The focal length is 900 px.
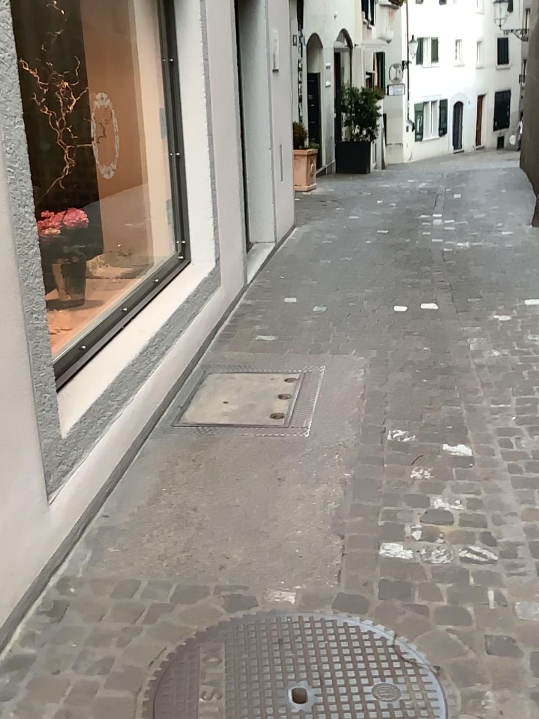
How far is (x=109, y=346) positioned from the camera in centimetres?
350

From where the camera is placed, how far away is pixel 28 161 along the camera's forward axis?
3.07 m

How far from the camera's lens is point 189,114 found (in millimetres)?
4776

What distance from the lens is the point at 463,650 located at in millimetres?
2317

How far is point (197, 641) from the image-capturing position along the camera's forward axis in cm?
236

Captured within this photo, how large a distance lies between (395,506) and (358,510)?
0.13m

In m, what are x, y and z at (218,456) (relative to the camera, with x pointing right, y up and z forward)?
(-0.19, -0.37, 3.46)

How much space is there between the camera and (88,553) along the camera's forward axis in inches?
109

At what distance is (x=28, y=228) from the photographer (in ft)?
8.20

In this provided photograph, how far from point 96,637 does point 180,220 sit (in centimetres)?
291

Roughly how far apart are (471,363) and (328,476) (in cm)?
142

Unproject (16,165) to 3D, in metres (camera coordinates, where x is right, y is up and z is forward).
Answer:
(-0.68, 0.53, 2.41)

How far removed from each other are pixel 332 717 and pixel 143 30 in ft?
11.4

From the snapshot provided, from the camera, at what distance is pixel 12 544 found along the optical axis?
241 centimetres

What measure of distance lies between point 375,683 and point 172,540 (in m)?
0.89

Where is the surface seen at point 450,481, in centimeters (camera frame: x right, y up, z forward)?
(65, -43, 321)

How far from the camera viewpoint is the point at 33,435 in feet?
8.45
